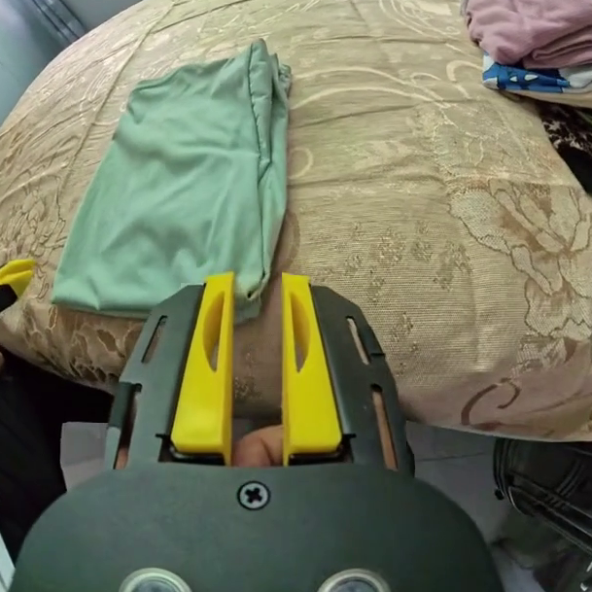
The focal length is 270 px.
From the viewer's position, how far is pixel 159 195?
0.934 feet

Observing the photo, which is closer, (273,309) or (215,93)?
(273,309)

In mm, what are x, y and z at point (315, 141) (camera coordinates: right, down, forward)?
(26, -180, 288)

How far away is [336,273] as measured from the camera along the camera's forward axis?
0.757ft

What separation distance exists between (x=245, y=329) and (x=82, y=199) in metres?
0.38

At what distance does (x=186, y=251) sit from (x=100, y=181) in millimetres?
253

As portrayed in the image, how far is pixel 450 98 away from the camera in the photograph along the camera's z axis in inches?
10.94

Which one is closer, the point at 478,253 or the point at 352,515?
the point at 352,515

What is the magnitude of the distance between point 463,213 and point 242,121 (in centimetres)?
26.6

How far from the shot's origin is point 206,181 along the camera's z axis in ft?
0.87

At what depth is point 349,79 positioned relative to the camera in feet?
1.03

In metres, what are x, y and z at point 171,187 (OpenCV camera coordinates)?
(-0.145, -0.130, 0.283)

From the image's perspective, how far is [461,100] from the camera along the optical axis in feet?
0.90

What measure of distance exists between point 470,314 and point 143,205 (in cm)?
36.8

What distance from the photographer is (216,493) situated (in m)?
0.04

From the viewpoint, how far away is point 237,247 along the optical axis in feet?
0.76

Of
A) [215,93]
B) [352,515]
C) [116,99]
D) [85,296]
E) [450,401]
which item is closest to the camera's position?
[352,515]

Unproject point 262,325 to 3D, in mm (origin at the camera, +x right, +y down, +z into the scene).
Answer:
(-29, 25, 233)

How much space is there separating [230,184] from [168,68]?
17.99 inches

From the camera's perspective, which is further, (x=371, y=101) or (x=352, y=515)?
(x=371, y=101)

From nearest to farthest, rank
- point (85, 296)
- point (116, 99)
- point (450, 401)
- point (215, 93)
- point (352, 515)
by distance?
point (352, 515)
point (450, 401)
point (85, 296)
point (215, 93)
point (116, 99)

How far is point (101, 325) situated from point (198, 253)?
159 mm

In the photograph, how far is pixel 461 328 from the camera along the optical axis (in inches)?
8.01
